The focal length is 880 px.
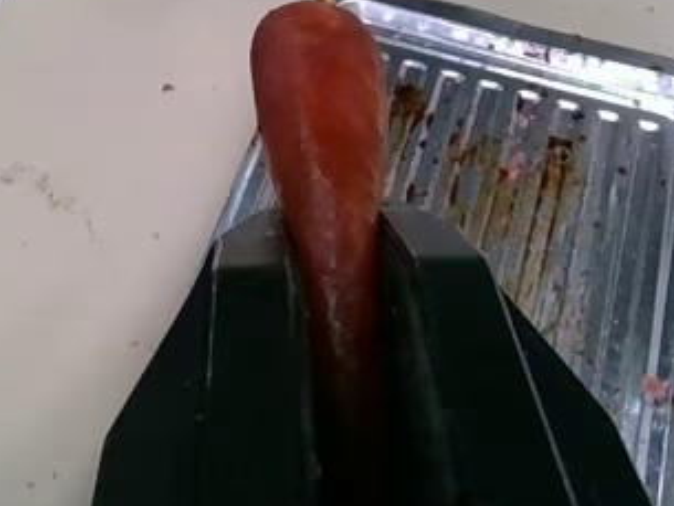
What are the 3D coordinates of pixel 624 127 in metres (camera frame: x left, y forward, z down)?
(-0.089, 0.273, -0.039)

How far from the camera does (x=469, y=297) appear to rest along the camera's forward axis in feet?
0.243

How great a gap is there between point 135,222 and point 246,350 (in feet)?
0.659

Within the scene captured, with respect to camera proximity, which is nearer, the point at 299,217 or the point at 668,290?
the point at 299,217

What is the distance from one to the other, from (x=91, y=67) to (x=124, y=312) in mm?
86

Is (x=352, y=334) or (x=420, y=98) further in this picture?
(x=420, y=98)

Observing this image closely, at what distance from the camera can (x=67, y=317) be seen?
24.7cm

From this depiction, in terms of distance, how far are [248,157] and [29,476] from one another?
0.352 feet

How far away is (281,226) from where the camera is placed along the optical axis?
0.092m

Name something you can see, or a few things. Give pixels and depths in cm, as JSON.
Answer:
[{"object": "sausage", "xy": [321, 131], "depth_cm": 9.2}]

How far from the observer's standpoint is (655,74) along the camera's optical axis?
27.6cm

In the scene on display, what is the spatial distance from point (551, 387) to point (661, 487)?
17.5cm

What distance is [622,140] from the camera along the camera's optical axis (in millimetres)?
271

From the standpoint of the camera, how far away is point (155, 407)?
66 mm

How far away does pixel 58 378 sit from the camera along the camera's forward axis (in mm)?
240

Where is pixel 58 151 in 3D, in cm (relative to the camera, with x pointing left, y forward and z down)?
(8.7, 26.6, -3.2)

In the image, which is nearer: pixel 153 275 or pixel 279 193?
pixel 279 193

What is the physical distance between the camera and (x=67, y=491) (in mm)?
229
